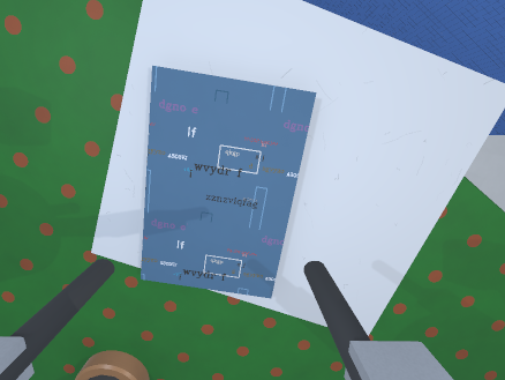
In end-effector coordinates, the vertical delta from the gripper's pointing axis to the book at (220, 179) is 2.0 centimeters up.
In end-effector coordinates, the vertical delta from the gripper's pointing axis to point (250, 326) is 17.0 centimeters down.
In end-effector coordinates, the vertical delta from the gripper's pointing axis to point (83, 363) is 23.4 centimeters down.
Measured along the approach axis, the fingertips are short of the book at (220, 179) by 12.5 centimeters.
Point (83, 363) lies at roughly 31.4 centimeters from the camera.
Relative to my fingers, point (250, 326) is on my right.
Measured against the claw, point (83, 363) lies left.
